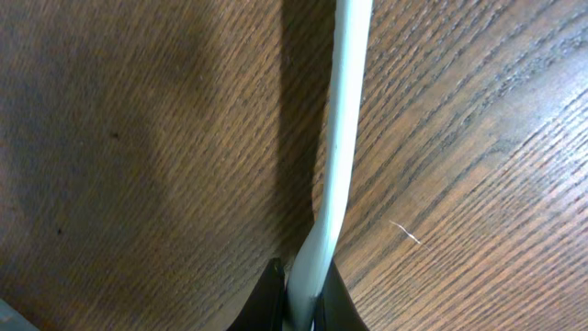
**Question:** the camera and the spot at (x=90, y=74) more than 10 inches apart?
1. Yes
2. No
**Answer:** 2

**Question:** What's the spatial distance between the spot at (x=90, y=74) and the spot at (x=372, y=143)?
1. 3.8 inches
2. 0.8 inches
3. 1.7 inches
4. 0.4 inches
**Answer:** 1

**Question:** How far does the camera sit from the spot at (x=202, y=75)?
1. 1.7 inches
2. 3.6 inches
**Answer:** 2

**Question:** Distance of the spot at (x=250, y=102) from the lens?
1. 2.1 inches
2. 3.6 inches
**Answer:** 2

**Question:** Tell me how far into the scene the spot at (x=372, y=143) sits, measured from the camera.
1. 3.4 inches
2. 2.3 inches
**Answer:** 1

